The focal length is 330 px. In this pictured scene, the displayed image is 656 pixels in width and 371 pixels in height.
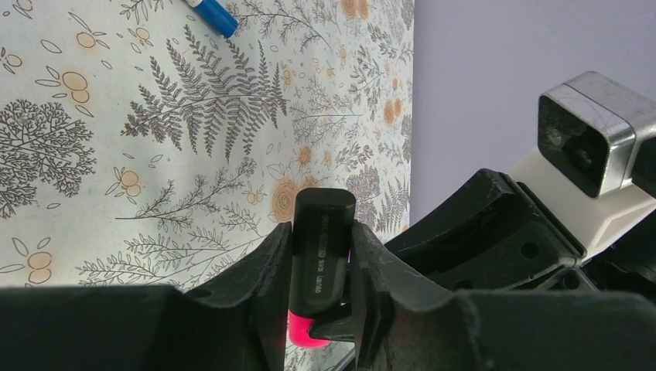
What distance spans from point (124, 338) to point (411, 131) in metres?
0.66

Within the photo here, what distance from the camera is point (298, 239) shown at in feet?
0.38

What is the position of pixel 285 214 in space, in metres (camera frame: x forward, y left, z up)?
(0.335, 0.044, -0.026)

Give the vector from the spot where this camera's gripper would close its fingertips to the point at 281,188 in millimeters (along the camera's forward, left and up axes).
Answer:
(179, 45, 19)

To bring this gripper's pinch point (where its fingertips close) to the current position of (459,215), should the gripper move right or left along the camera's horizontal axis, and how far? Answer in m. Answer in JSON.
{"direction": "right", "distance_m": 0.070}

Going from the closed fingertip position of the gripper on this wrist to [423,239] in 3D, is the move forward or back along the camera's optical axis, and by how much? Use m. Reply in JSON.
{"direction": "forward", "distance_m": 0.027}

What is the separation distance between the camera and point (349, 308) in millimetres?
164

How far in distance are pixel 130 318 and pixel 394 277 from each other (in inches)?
2.50

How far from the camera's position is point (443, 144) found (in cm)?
62.8

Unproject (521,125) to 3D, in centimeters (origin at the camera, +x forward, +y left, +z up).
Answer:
(56.0, -32.5, 10.8)

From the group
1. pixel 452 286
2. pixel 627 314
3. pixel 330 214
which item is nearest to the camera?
pixel 627 314

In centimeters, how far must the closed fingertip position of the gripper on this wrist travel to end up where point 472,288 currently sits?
7.4

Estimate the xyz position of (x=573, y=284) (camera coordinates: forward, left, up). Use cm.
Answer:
(14.3, -10.6, -4.2)

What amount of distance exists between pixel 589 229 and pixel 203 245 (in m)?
0.24

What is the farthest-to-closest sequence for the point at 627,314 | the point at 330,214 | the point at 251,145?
the point at 251,145 > the point at 330,214 > the point at 627,314

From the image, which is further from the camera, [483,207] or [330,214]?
[483,207]

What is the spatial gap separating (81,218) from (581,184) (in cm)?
25.7

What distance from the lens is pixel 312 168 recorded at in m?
0.37

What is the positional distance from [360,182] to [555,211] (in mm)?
317

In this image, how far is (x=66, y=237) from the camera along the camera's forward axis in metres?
0.18

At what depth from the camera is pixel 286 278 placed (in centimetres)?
8.3

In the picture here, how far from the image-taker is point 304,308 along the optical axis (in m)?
0.16

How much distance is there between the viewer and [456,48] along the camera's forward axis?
59.9 cm

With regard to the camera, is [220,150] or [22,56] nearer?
[22,56]

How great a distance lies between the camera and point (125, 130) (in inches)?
7.90

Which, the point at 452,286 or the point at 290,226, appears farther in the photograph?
the point at 452,286

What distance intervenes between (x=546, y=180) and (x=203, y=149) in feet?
0.73
